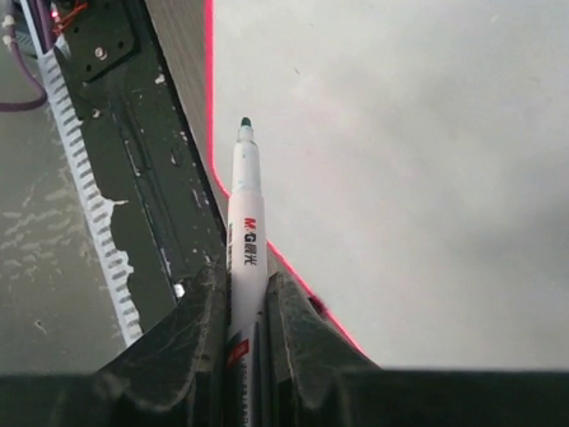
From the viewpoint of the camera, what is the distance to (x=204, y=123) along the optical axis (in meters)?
0.448

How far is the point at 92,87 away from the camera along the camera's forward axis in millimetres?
493

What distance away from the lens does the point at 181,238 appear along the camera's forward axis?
455mm

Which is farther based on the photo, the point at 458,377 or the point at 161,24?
the point at 161,24

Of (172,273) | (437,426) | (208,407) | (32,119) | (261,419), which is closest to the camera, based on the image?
(437,426)

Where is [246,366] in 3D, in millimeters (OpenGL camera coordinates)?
(-8, -31, -112)

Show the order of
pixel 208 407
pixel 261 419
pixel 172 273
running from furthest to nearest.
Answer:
pixel 172 273, pixel 261 419, pixel 208 407

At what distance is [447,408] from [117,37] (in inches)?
19.48

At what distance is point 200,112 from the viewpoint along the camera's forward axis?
17.69 inches

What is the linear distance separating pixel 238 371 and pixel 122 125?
40.8 centimetres

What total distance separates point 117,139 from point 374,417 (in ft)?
1.570

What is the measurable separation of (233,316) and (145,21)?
1.349 ft

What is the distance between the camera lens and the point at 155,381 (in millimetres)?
75

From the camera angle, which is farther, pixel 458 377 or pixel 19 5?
pixel 19 5

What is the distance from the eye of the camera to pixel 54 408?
0.033 metres

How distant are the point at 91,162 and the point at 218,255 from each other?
0.156 meters

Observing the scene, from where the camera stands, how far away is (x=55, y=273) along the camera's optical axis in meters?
0.513

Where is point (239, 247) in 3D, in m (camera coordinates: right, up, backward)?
(-0.011, -0.009, -0.138)

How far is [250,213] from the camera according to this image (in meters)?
0.145

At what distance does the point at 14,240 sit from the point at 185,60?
25.5cm

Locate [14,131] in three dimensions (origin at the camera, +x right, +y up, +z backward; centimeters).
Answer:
(-27.0, 8.2, -53.8)

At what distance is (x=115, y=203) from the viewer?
482mm

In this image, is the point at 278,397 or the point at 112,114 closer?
the point at 278,397
